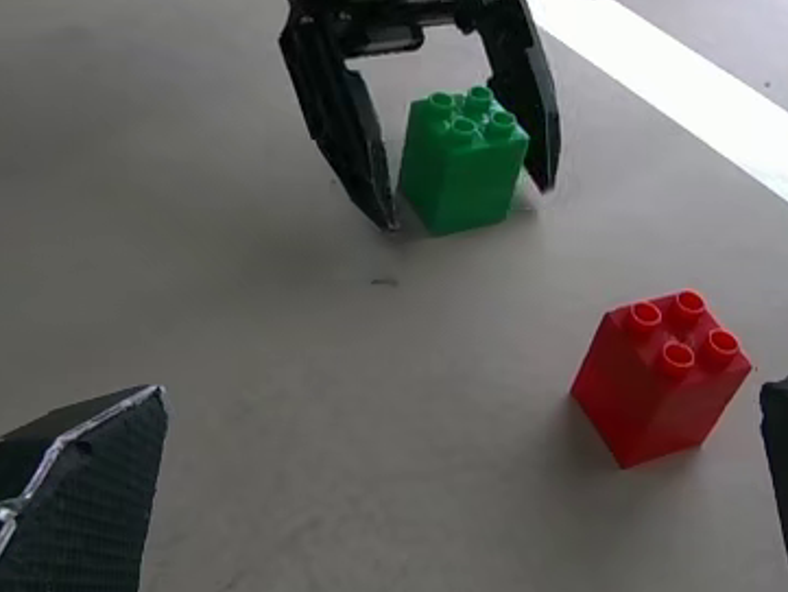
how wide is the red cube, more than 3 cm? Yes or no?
Yes
